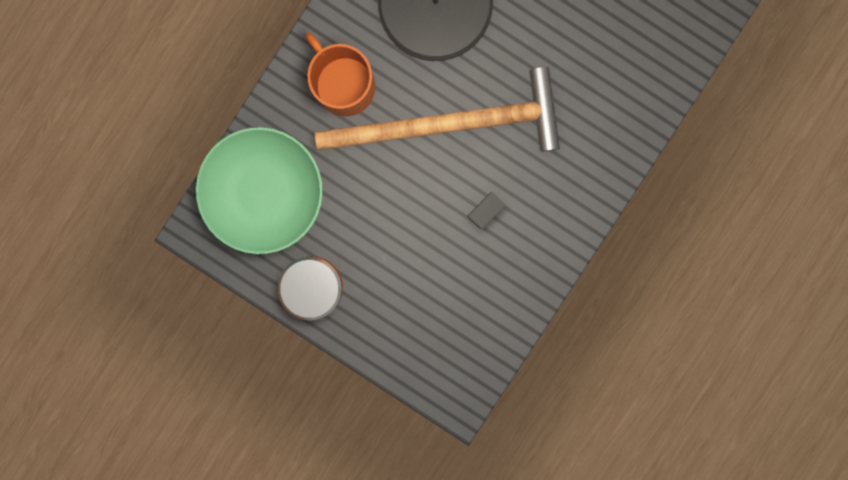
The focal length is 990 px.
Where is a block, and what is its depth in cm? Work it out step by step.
Pixel: (486, 210)
Edge pixels: (474, 222), (498, 198)
Apparent size = √((498 - 474)² + (222 - 198)²) = 34 px
Physical size ≈ 4.5 cm
Distance = focal length × physical size / apparent size = 990 × 4.5 / 34 = 131.0 cm
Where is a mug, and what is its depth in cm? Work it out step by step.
Pixel: (340, 78)
Edge pixels: (339, 44), (343, 115)
Apparent size = √((343 - 339)² + (115 - 44)²) = 71 px
Physical size ≈ 9.1 cm
Distance = focal length × physical size / apparent size = 990 × 9.1 / 71 = 126.9 cm
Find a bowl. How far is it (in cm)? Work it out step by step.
Pixel: (259, 190)
Edge pixels: (196, 191), (321, 191)
Apparent size = 321 - 196 = 125 px
Physical size ≈ 16.6 cm
Distance = focal length × physical size / apparent size = 990 × 16.6 / 125 = 131.5 cm
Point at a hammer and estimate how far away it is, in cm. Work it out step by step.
Pixel: (459, 121)
Edge pixels: (316, 140), (553, 107)
Apparent size = √((553 - 316)² + (140 - 107)²) = 239 px
Physical size ≈ 31.9 cm
Distance = focal length × physical size / apparent size = 990 × 31.9 / 239 = 132.1 cm
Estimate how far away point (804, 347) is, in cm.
223.2
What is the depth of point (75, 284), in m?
2.228
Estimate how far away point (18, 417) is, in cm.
223.3
